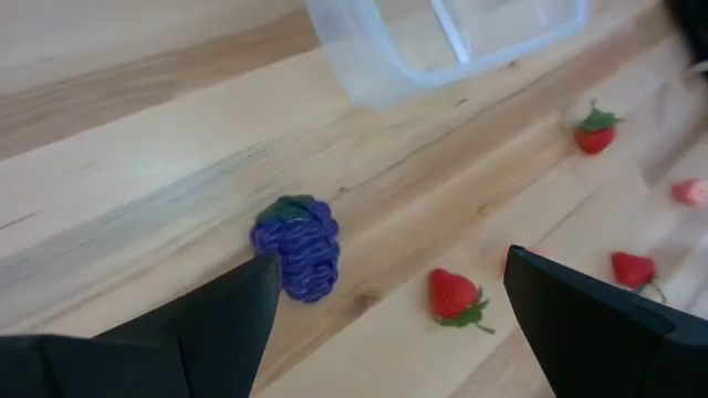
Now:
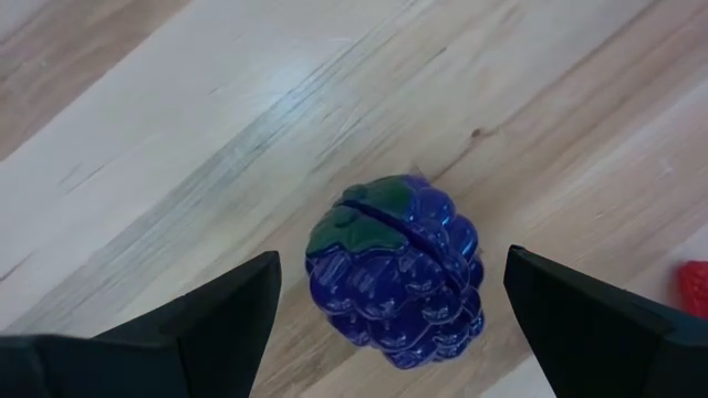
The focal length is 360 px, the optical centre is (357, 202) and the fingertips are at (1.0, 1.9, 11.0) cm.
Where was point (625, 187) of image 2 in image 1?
[412, 227]
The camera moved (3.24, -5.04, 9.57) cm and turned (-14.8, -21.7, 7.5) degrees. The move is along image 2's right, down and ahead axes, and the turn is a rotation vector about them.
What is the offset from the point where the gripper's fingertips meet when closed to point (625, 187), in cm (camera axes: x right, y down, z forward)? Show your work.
In image 1: (412, 227)
Lens distortion: small
Corrected for the turn = (412, 227) rotated by (14.8, 21.7, -7.5) degrees = (568, 110)
Shift in y = 110 - 187 = -77 px
Pixels from centre = 110 - 202 = -92 px
Depth = (focal length · move down - pixels from centre · move ahead) / shift = (360 · (-5.04) - (-92) · 9.57) / (-77) = (-1814.4 - (-880.44)) / (-77) = -933.96 / (-77) = 12.1 cm
Right of the camera = (x - centre x) · depth / focal length = (625 - 357) · 12.1 / 360 = 9.0 cm
Down from the camera = (y - centre y) · depth / focal length = (187 - 202) · 12.1 / 360 = -0.5 cm
Offset = (right, down, depth) - fingertips = (9.0, -0.5, 12.1) - (1.0, 1.9, 11.0) = (8.0, -2.4, 1.1) cm
If I closed now, would that point be between the fingertips? no
